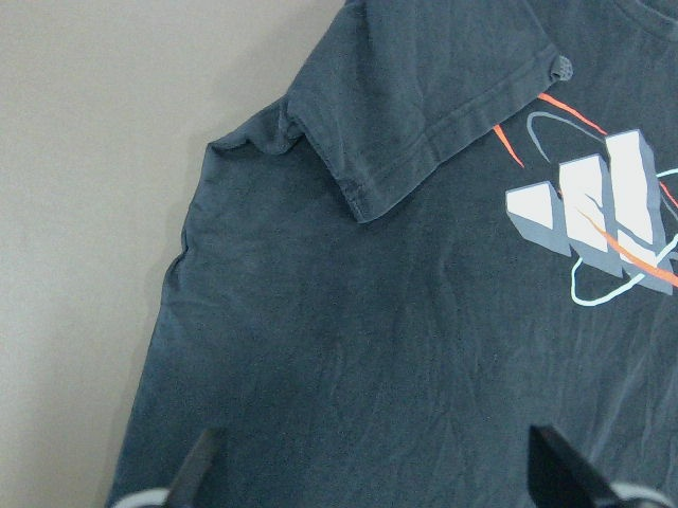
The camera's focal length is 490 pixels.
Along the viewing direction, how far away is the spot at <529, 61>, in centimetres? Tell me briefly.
The depth at the spot at <529, 61> is 31.8 cm.

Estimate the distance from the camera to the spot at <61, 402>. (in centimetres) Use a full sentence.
The spot at <61, 402> has a depth from the camera of 23.0 cm.

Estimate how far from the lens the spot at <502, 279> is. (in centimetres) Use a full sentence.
The photo places the spot at <502, 279> at a depth of 31.3 cm.

